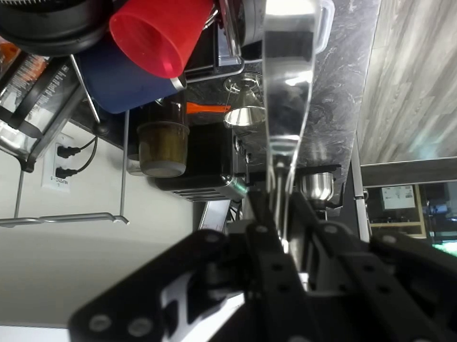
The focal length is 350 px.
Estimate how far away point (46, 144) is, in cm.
44.6
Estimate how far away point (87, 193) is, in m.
0.768
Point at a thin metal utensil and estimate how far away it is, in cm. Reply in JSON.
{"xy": [288, 44], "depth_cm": 13.5}
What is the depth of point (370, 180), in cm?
500.4
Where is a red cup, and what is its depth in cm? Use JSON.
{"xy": [155, 25], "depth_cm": 28.8}
